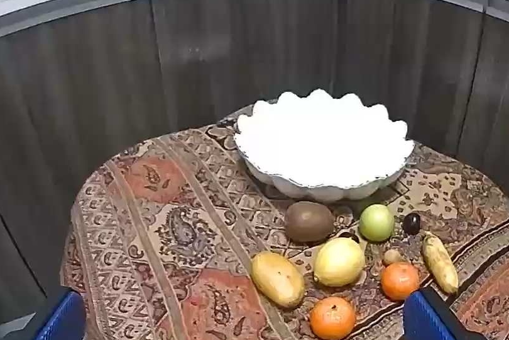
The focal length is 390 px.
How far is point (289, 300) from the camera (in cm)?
40.2
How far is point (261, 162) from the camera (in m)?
0.622
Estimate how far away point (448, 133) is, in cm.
68.8
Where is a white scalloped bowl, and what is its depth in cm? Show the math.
Pixel: (323, 148)
Edges: (235, 134), (408, 157)
Size in the image = √((408 − 235)² + (157 − 134)²) = 175 px
Physical size ≈ 27.6 cm
Distance = focal length × physical size ÷ size in the image = 390 × 27.6 ÷ 175 = 61.5 cm
